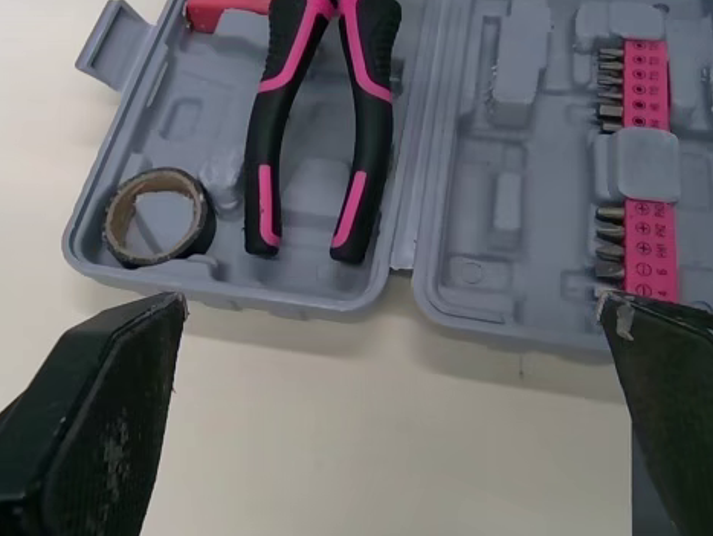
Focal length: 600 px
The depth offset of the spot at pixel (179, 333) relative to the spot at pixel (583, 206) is -0.12m.
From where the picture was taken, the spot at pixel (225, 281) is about 0.22m away.
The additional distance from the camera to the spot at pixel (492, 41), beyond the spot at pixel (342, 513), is 0.06m.
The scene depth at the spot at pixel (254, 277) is 0.22m.
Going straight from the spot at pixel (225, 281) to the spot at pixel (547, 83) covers 0.15m.
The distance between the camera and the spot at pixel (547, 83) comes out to 0.24m.
